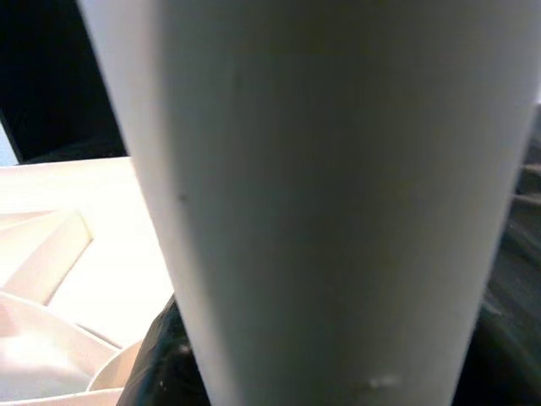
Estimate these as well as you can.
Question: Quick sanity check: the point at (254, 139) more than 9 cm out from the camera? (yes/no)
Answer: no

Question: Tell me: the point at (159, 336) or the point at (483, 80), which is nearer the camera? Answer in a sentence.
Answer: In the comparison between the point at (159, 336) and the point at (483, 80), the closer to the camera is the point at (483, 80).

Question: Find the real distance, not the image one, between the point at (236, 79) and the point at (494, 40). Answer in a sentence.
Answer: The vector from the point at (236, 79) to the point at (494, 40) has a length of 3.1 cm.

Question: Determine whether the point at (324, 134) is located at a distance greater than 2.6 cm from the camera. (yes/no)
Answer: yes

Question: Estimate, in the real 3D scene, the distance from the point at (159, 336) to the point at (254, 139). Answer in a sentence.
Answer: The point at (159, 336) and the point at (254, 139) are 4.4 cm apart.

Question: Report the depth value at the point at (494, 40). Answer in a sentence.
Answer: The point at (494, 40) is at a depth of 4.1 cm.

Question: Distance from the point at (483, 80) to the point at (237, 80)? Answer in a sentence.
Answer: Measured in 3D, the distance from the point at (237, 80) to the point at (483, 80) is 3.1 cm.

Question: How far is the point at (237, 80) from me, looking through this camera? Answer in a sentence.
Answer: The distance between the lens and the point at (237, 80) is 4.1 cm.

